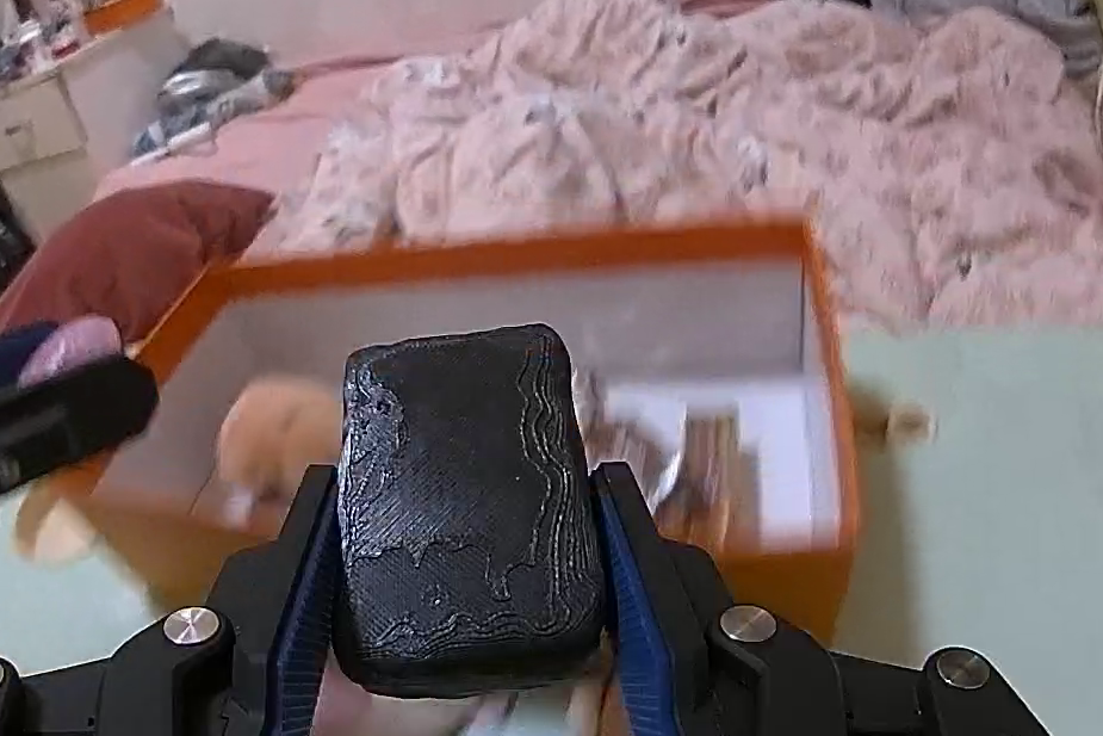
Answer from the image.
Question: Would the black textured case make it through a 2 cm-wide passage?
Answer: No

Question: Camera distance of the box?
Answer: Somewhere near 13.1 cm.

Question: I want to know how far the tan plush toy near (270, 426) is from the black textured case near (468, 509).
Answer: About 17.8 cm.

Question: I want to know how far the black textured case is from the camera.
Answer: The black textured case sits about 10.2 cm away.

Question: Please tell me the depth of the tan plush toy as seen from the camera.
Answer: 26.3 cm, roughly.

